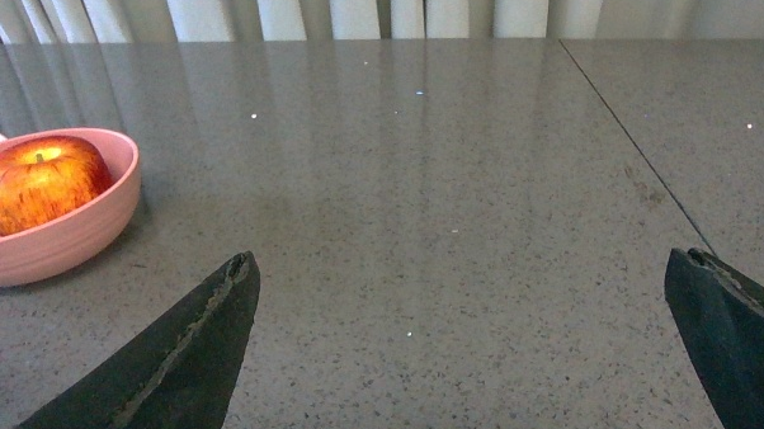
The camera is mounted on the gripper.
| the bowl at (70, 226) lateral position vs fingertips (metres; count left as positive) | 0.206 |
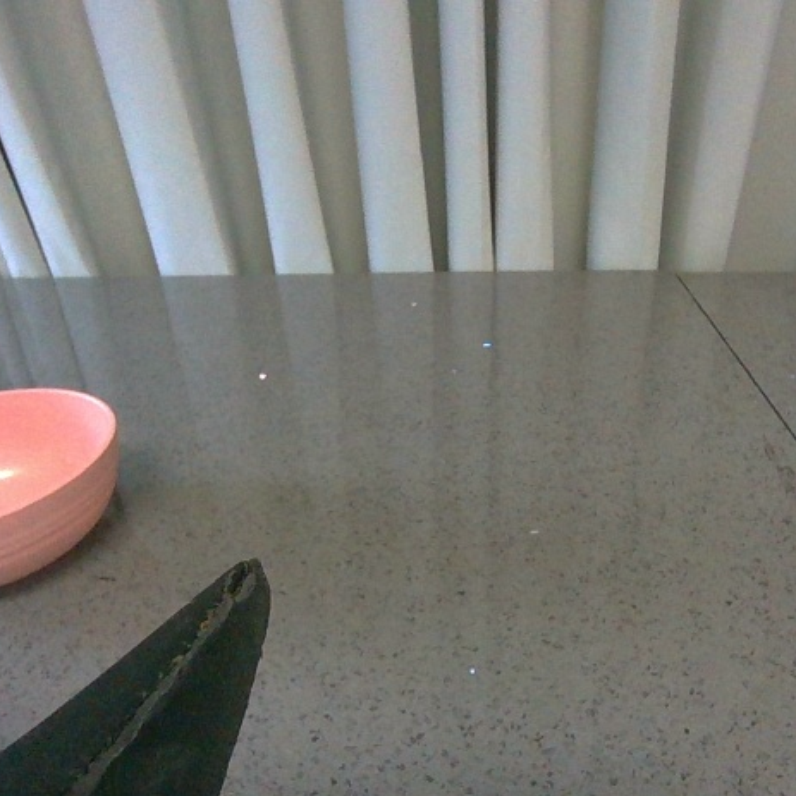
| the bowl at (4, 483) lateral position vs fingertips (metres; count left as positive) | 0.275 |
